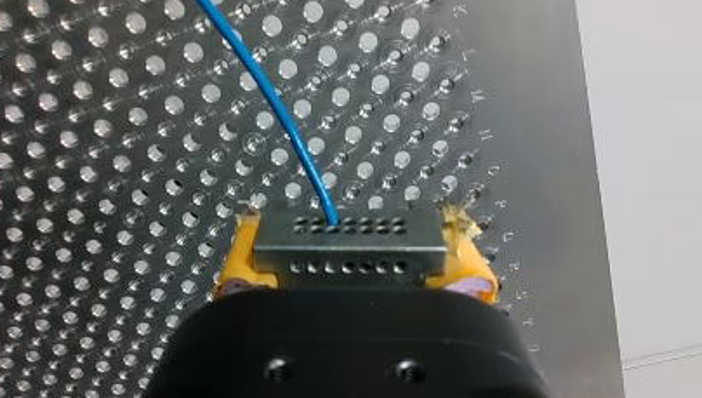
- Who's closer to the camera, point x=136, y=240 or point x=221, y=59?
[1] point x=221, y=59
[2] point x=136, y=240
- 1
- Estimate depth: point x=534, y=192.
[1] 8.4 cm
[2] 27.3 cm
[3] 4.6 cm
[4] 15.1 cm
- 2
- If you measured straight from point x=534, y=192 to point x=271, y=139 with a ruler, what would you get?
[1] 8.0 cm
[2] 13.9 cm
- 2
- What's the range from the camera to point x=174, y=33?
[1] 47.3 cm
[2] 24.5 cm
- 2
